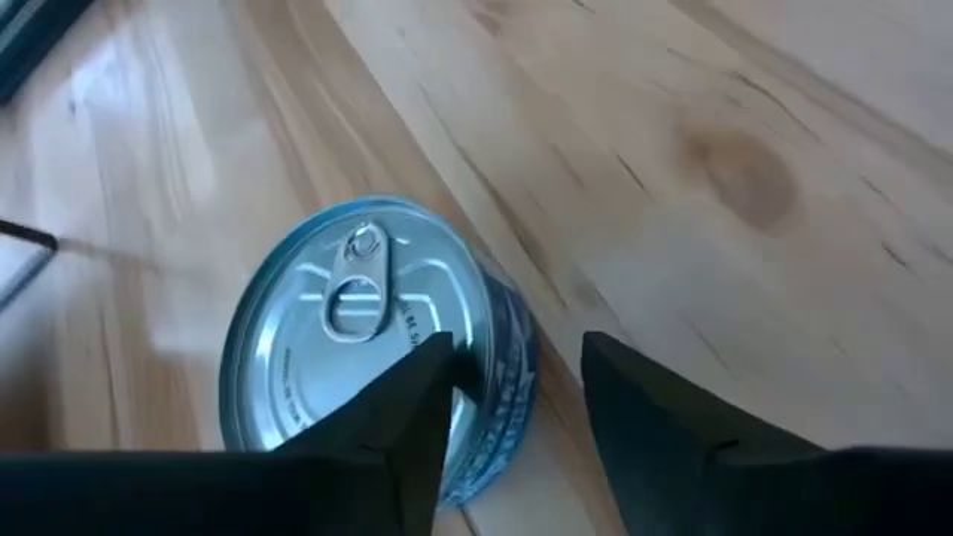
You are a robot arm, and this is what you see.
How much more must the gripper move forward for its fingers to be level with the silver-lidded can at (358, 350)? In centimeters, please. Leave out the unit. 1.3
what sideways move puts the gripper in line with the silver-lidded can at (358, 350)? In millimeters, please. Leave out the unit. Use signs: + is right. -41
